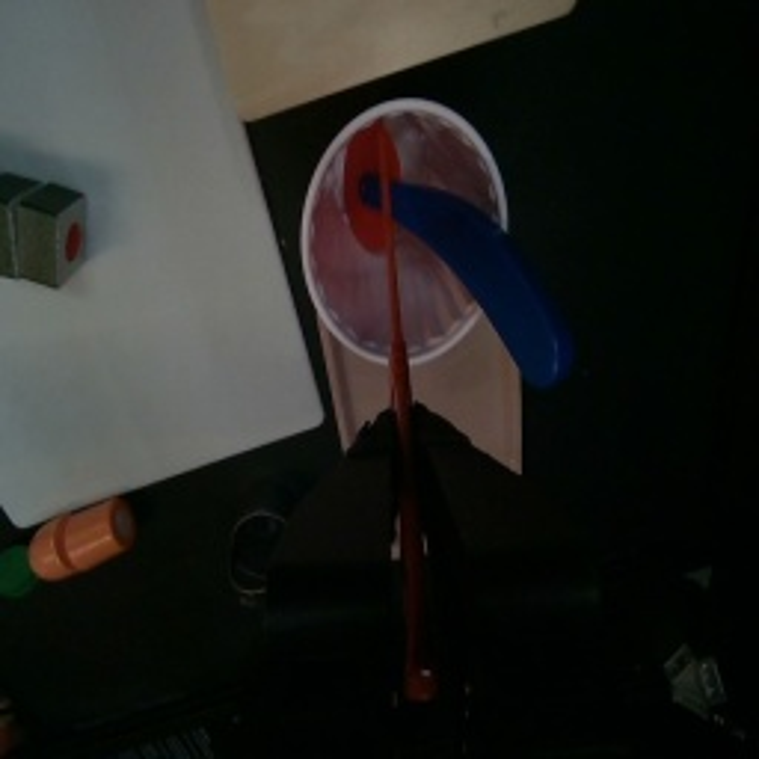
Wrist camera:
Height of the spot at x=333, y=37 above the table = 11.0 cm.
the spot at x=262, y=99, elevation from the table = 10.8 cm.
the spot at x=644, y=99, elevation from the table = 0.0 cm.
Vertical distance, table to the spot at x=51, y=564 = 3.4 cm.
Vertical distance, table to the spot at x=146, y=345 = 0.0 cm.
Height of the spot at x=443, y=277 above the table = 7.4 cm.
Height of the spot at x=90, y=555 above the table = 3.2 cm.
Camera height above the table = 32.5 cm.
